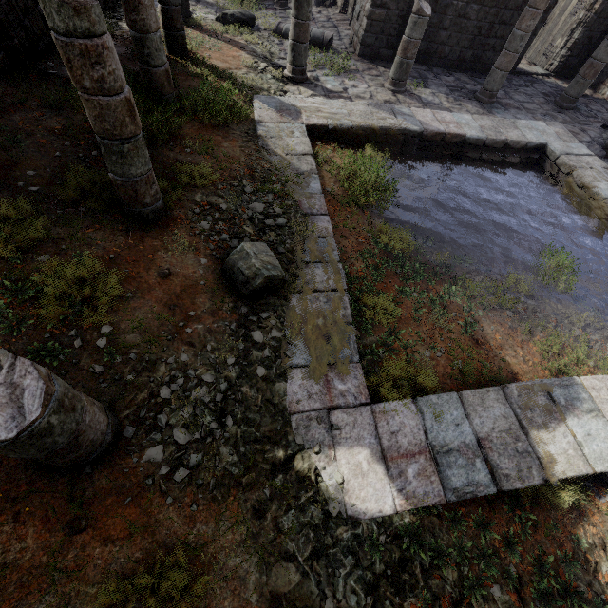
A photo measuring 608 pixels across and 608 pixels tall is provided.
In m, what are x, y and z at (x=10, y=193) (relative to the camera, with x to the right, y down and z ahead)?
(-4.09, -1.54, 4.24)

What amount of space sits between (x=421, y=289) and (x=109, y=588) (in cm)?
574

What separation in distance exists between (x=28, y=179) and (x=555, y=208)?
38.0ft

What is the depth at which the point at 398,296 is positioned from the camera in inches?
221

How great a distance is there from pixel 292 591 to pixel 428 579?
1476 mm

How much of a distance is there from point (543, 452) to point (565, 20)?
1755cm

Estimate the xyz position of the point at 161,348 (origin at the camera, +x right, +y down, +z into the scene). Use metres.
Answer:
(-1.82, 0.56, 3.88)

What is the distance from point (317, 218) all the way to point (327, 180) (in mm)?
1458

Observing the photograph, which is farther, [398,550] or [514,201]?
[514,201]

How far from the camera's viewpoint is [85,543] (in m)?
2.71

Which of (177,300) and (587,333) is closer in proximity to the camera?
(177,300)

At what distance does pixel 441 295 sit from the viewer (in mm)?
5785

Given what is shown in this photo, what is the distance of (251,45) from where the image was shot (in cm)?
1059

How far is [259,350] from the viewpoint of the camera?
4.25 m

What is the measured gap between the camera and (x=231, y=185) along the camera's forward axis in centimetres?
602

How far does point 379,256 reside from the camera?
19.9ft

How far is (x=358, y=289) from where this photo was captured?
552cm

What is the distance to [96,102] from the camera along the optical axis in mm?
3396

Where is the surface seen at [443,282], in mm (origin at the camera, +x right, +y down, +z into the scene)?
(2765, -425, 6039)

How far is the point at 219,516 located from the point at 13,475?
1.94m

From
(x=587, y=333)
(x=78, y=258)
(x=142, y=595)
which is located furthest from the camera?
(x=587, y=333)

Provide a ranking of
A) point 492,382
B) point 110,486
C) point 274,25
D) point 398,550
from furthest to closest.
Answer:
point 274,25 > point 492,382 > point 398,550 > point 110,486
